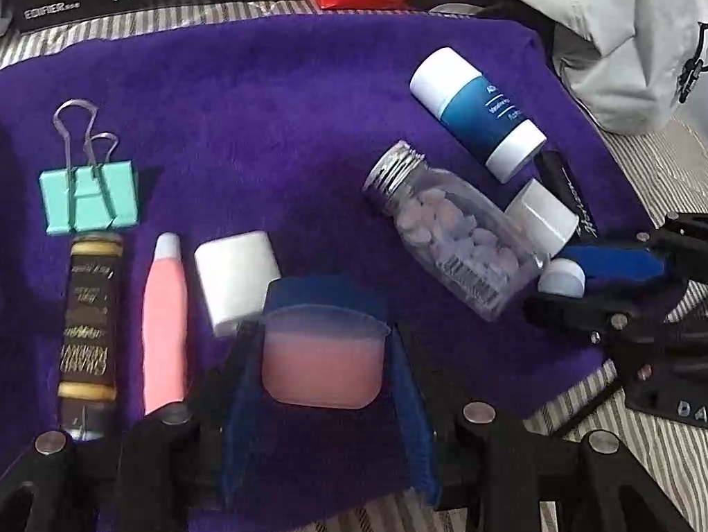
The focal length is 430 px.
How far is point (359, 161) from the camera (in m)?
0.21
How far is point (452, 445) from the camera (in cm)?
7.2
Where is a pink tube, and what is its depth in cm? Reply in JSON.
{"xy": [164, 318], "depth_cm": 14.1}
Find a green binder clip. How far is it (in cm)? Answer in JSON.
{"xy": [89, 196], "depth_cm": 15.5}
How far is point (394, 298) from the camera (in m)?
0.17
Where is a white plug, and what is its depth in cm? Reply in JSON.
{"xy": [236, 280], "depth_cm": 13.9}
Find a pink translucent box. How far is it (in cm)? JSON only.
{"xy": [321, 360], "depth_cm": 10.9}
